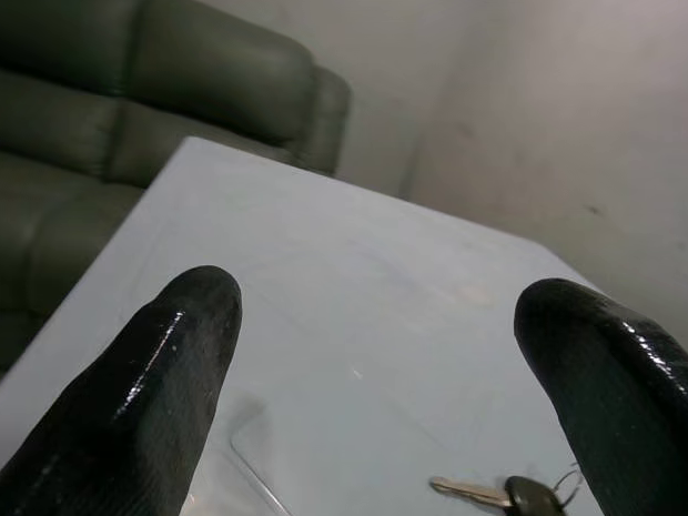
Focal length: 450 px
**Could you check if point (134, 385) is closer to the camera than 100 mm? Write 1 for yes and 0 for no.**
1

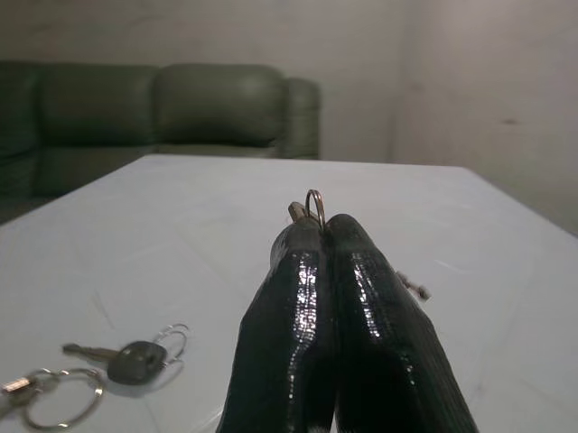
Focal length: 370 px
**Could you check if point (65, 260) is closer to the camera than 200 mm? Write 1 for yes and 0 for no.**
0

